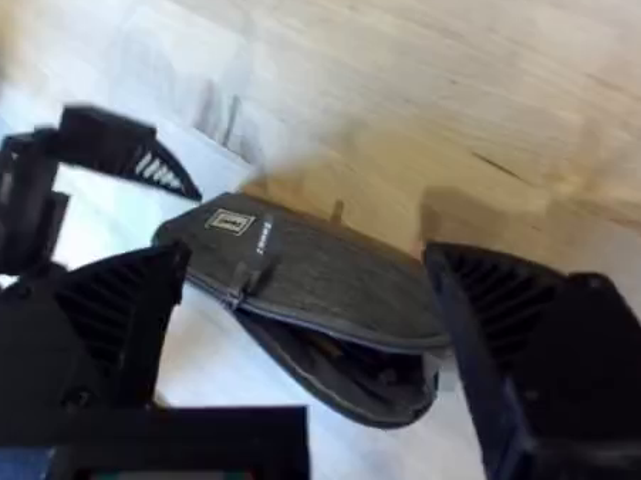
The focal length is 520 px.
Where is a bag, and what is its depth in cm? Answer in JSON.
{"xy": [326, 294], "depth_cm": 31.6}
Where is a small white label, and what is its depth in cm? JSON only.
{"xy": [230, 222], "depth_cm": 40.0}
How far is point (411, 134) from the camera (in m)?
0.352
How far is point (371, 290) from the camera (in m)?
0.318
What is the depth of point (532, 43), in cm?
30.3
